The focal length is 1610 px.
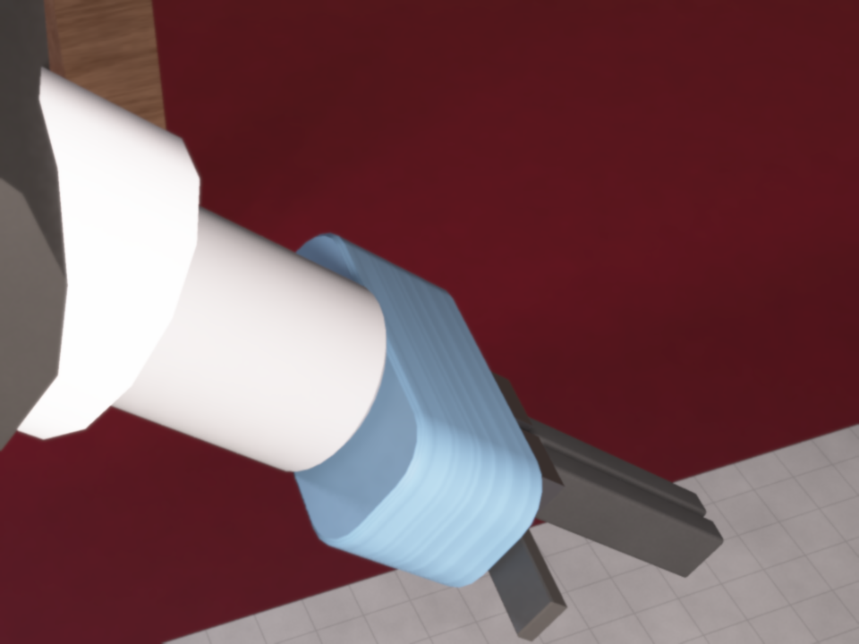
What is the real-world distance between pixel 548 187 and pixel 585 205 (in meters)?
0.076

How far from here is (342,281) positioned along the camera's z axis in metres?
0.394

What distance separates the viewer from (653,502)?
0.475 meters

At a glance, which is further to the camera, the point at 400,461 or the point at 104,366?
the point at 400,461

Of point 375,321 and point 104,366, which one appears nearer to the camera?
point 104,366

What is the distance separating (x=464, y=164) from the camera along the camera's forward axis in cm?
271.6

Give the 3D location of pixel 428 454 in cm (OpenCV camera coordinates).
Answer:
(0.0, 3.1, 37.4)

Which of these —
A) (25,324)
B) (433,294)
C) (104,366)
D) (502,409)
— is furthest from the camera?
(433,294)

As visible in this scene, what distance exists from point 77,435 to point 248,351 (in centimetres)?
190.8

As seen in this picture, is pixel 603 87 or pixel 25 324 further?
pixel 603 87

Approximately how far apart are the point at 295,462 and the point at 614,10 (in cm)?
282.2

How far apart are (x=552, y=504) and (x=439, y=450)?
3.36 inches

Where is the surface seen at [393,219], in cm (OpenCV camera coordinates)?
(-5.9, -16.6, 259.6)

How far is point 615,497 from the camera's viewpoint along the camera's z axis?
460mm

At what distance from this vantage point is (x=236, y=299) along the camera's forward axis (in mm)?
361

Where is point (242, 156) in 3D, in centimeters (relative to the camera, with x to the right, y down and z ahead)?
(-31.7, -28.2, 272.6)

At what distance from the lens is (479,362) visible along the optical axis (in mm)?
428

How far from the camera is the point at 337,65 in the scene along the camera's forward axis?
294.8cm

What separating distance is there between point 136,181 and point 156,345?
3.8cm

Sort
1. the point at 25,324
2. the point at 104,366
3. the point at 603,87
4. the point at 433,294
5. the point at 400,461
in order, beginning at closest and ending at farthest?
the point at 25,324 < the point at 104,366 < the point at 400,461 < the point at 433,294 < the point at 603,87

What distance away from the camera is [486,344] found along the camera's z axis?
93.19 inches

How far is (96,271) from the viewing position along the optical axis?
32.5cm
